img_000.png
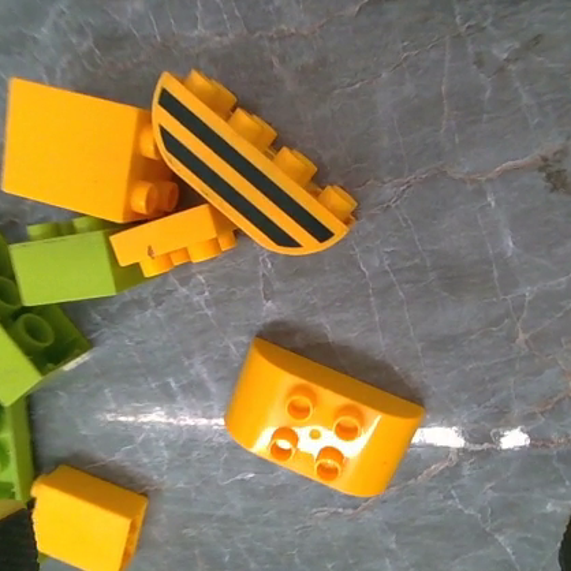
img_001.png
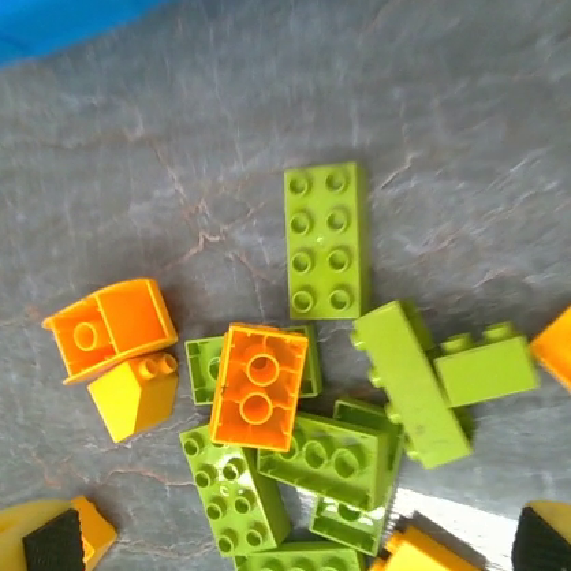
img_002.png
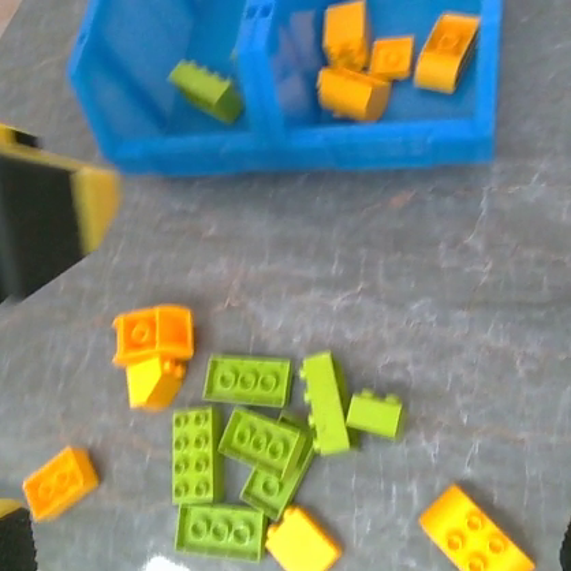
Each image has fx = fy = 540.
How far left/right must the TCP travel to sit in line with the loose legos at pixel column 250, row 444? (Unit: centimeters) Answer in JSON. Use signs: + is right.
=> {"right_cm": -3.1}
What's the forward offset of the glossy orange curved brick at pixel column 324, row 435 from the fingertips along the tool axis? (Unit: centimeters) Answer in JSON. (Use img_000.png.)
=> {"answer_cm": 6.8}
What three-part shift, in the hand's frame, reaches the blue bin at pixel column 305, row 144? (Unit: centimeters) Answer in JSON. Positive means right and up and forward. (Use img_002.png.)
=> {"right_cm": 0.7, "up_cm": 2.1, "forward_cm": 32.7}
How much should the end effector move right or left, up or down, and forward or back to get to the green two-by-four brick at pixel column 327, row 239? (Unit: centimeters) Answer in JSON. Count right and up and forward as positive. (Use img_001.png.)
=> {"right_cm": 1.3, "up_cm": 0.7, "forward_cm": 14.6}
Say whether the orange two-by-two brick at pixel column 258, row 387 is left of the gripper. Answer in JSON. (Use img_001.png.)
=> {"answer": true}
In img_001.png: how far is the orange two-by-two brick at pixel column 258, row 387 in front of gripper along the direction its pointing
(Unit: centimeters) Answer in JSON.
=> {"answer_cm": 11.6}
